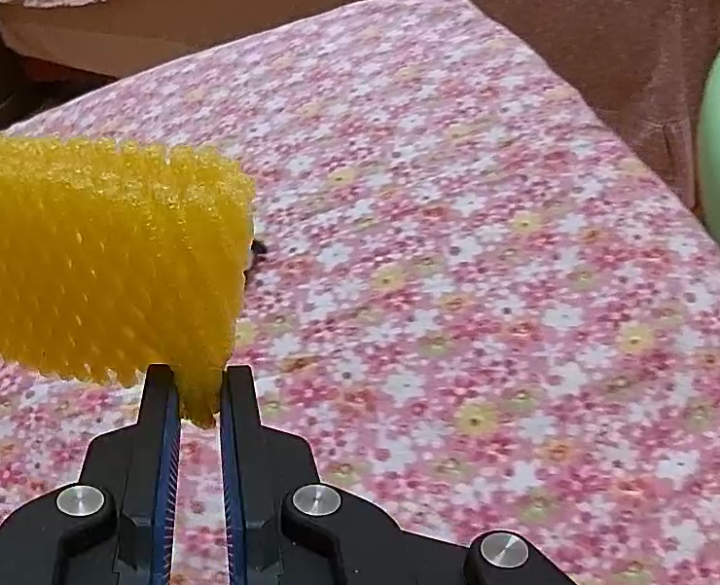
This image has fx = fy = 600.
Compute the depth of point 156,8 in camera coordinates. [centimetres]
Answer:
107.0 centimetres
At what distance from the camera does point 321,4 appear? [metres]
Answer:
0.865 metres
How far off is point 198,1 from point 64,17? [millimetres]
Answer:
517 millimetres
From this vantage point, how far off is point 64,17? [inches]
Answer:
49.1 inches
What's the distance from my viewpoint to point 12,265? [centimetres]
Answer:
11.0 centimetres
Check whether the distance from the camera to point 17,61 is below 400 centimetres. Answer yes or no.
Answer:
Yes
